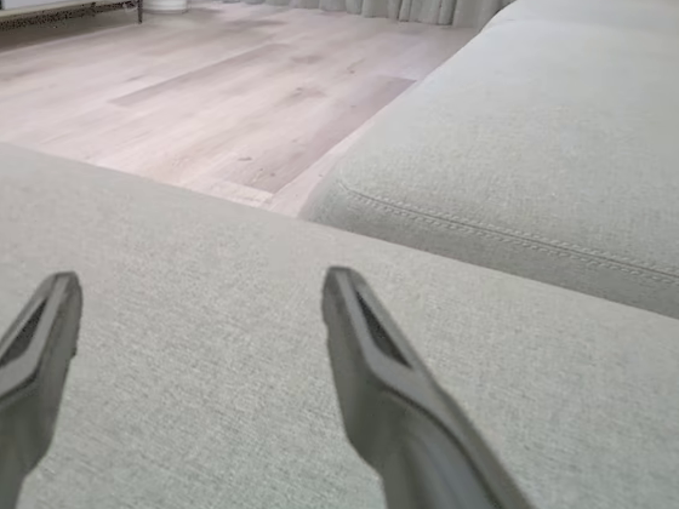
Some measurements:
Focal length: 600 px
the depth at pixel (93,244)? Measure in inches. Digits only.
11.8
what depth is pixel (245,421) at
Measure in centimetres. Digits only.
21.0
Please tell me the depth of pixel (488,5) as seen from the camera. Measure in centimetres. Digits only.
330.9
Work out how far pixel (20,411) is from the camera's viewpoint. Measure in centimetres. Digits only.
7.0
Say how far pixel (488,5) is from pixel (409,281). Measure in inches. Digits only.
131.1
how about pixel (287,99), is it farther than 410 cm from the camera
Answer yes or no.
No.
